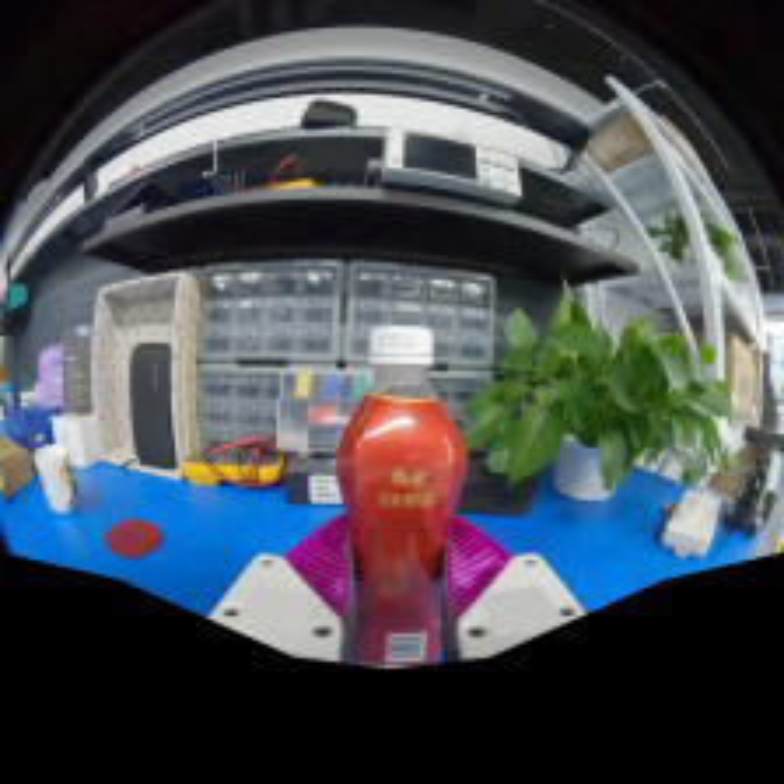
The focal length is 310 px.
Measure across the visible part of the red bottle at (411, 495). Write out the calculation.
Real size ≈ 3.9 cm
Edges: (344, 495), (456, 495)
Size in the image = 456 − 344 = 112 px
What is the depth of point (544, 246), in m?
0.466
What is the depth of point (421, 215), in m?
0.422
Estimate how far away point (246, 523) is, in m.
0.355
